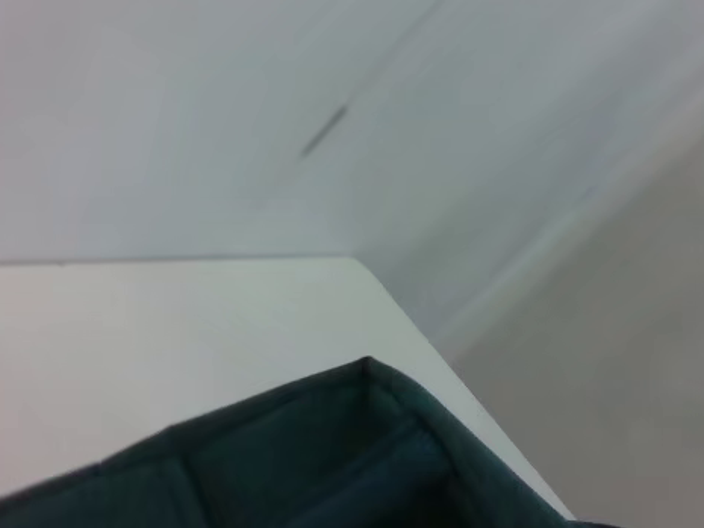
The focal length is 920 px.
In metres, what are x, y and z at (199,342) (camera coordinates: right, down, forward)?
(-0.095, 0.049, 0.579)

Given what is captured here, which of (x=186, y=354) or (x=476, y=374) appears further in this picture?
(x=476, y=374)

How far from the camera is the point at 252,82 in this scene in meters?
0.511

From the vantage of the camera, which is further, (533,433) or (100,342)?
(533,433)

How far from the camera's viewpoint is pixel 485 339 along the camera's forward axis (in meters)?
1.807

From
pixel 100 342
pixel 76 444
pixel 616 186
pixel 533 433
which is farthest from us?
pixel 533 433

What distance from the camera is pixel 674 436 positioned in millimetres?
1670

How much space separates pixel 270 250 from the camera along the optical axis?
72.0 cm

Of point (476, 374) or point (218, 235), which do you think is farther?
point (476, 374)

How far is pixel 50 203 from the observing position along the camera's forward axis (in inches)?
18.96

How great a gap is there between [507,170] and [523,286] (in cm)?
72.5

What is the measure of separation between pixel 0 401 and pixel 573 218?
1.131 metres

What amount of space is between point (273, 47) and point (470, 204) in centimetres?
51.3

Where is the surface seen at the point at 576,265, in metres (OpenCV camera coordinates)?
(0.423, 0.003, 1.729)

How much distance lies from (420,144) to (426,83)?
0.306 feet

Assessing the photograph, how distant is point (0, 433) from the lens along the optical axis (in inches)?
16.46

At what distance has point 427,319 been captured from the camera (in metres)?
1.316

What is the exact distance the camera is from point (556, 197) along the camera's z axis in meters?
1.226

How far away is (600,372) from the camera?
5.646ft

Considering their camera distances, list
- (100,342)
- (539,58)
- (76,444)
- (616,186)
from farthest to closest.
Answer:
(616,186)
(539,58)
(100,342)
(76,444)

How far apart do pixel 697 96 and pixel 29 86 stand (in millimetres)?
1100

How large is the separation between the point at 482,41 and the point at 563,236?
900 mm

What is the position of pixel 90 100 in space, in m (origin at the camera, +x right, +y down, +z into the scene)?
(-0.122, -0.076, 0.436)
